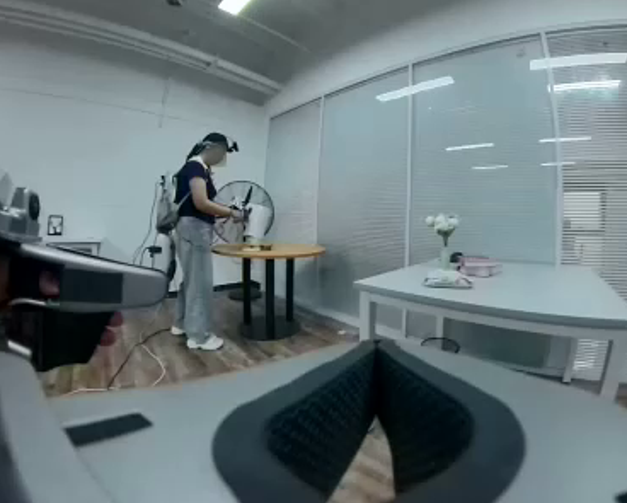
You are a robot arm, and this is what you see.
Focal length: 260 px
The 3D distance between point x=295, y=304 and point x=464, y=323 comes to 1.98 metres.
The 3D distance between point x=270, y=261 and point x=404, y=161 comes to 1.39 metres.
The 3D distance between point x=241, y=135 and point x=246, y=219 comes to 2.00 metres.
